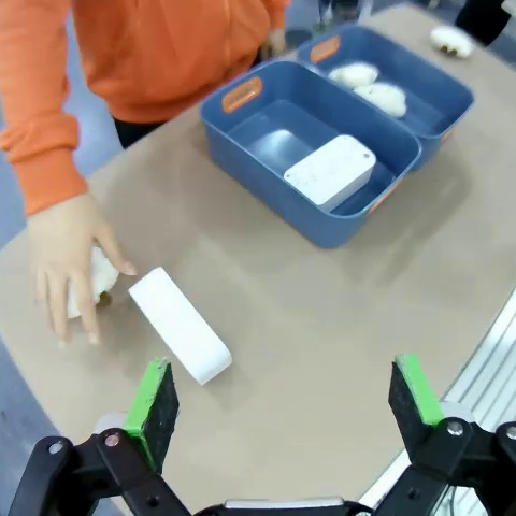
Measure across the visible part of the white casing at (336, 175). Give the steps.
Real size ≈ 8.0 cm
Edges: (316, 150), (351, 195)
Size in the image = √((351 − 316)² + (195 − 150)²) = 57 px
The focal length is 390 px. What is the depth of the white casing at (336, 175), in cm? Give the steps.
Depth = focal length × real size ÷ size in the image = 390 × 8.0 ÷ 57 = 54.7 cm
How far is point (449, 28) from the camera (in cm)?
83.9
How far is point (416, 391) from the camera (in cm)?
11.3
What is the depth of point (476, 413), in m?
0.592
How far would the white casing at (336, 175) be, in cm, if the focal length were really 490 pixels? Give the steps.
Depth = focal length × real size ÷ size in the image = 490 × 8.0 ÷ 57 = 68.8 cm
